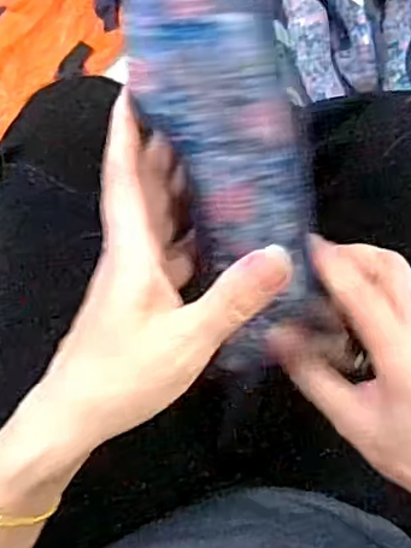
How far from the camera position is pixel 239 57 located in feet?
0.863

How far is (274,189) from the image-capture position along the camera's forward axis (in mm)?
300

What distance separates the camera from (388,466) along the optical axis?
1.168ft

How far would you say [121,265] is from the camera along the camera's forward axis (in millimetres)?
292

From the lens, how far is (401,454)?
0.348 metres

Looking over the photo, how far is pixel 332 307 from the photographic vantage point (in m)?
0.337

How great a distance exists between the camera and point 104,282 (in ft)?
0.975

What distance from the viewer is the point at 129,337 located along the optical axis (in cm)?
28.8

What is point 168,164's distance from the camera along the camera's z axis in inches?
12.86

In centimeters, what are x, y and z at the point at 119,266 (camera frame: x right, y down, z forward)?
(-3.6, -0.3, 29.2)
